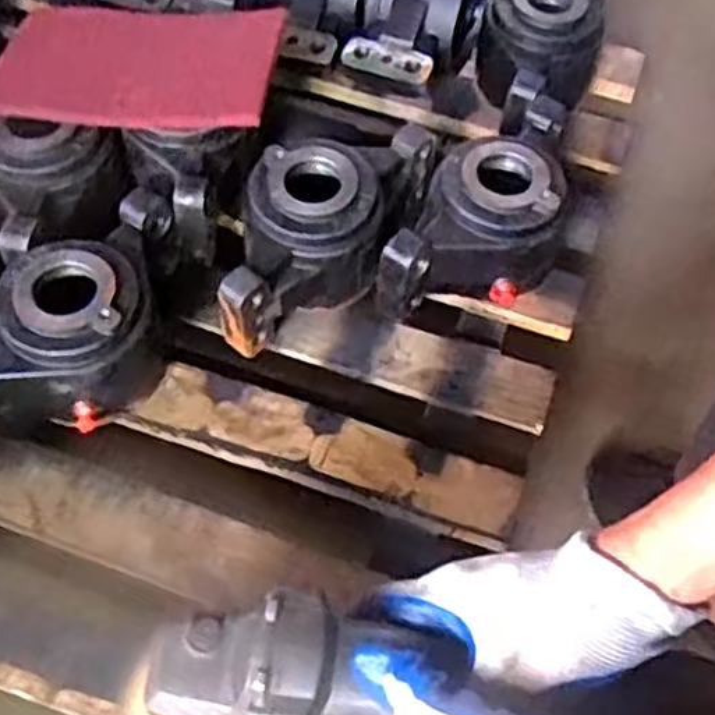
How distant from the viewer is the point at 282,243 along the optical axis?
0.720 meters

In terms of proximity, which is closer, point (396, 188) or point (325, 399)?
point (396, 188)

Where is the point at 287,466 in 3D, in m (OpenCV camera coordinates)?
(-0.053, 0.083, 0.703)

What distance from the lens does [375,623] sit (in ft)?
1.431

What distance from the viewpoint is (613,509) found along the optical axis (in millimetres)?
781

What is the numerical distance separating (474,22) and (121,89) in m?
0.391

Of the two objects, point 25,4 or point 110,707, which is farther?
point 25,4

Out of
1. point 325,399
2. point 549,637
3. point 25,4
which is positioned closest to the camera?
point 549,637

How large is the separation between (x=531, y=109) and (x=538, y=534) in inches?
14.43

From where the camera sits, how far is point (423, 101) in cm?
88.9

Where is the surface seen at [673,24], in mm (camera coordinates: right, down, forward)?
(394, -414, 1166)

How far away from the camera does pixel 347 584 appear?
25.44 inches

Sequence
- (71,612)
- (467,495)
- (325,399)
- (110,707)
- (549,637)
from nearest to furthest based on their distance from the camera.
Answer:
(549,637) < (110,707) < (467,495) < (71,612) < (325,399)

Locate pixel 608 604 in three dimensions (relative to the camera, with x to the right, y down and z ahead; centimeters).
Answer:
(10.6, 10.4, 38.6)

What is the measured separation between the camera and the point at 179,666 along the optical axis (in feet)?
1.428

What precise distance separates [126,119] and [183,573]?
0.355 metres

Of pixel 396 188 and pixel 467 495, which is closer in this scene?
pixel 467 495

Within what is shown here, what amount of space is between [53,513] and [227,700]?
0.974 feet

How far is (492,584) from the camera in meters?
0.415

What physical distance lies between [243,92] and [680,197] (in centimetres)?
51.8

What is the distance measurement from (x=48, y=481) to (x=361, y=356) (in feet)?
0.855

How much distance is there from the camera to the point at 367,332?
77.8cm

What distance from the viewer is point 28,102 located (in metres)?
0.748
